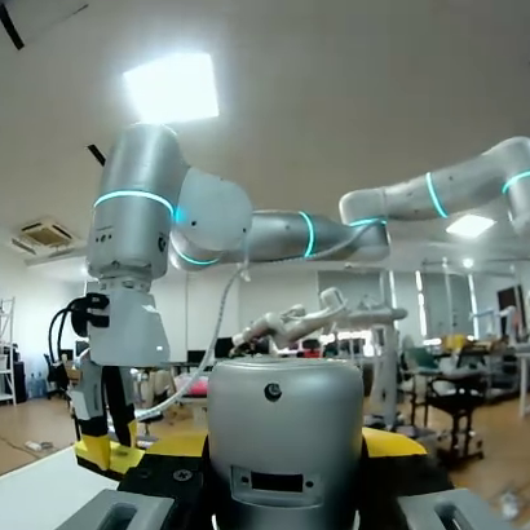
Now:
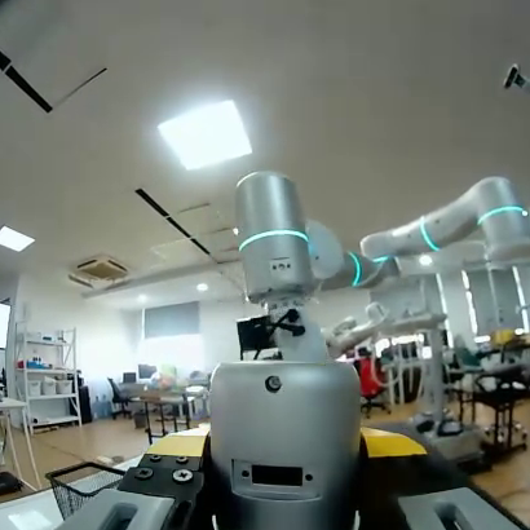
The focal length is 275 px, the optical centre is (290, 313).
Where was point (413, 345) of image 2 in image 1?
[356, 342]
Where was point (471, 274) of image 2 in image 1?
[425, 276]
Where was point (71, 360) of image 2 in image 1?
[8, 332]
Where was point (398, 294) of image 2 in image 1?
[350, 284]
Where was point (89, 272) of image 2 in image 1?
[34, 236]
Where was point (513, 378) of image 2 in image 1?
[470, 384]
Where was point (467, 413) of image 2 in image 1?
[419, 416]
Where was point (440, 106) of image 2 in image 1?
[429, 97]
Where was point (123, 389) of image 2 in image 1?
[59, 367]
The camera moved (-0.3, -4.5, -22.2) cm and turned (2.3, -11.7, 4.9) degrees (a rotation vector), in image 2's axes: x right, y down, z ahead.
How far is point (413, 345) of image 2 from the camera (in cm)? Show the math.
In image 1: (356, 342)
Lens distortion: too large to triangulate
Estimated depth ≈ 495.1 cm
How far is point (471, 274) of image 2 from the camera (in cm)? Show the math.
In image 1: (425, 276)
Lens distortion: too large to triangulate
Estimated depth ≈ 477.4 cm
